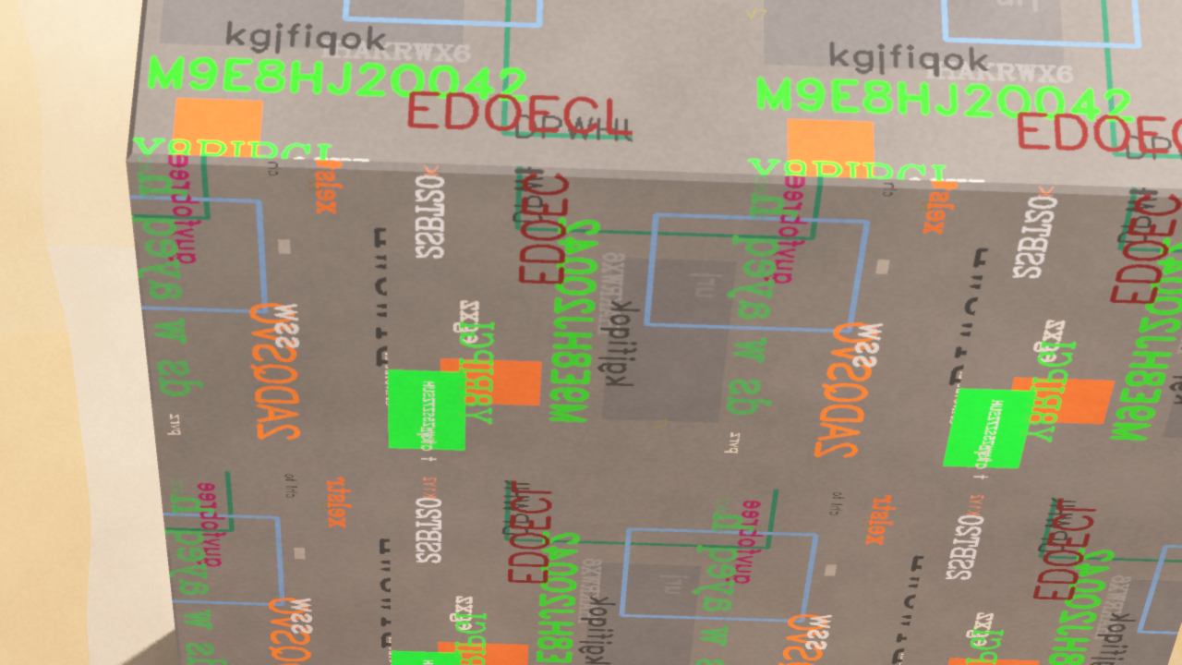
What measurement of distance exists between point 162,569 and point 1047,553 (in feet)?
0.665

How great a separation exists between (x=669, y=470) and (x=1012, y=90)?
82 millimetres

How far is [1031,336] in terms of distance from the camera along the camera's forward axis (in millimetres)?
521

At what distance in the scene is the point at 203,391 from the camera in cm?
53.5

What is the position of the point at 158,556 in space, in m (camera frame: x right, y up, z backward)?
(-0.079, -0.041, -0.711)

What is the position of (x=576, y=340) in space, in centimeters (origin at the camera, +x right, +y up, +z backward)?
(-0.2, -0.1, -52.4)

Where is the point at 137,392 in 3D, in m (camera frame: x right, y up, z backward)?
(-0.085, -0.011, -0.731)

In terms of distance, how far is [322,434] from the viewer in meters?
0.544

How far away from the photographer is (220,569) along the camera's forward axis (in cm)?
57.5

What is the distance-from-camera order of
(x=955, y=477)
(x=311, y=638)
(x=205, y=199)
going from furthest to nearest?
(x=311, y=638)
(x=955, y=477)
(x=205, y=199)

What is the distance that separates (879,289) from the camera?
513 millimetres

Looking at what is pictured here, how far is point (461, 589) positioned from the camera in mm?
579

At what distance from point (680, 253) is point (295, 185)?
5.1 centimetres

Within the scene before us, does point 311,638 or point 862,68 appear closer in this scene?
point 862,68

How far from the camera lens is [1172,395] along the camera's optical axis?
53.3cm

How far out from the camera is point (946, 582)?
0.575m

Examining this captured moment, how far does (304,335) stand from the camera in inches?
20.62

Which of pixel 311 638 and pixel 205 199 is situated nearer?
pixel 205 199

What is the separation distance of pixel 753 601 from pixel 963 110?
0.356 feet

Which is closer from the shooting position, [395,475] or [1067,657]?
[395,475]

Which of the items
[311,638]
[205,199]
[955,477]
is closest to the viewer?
[205,199]

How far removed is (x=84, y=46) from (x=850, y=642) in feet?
0.835

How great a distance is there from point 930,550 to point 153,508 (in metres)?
0.198
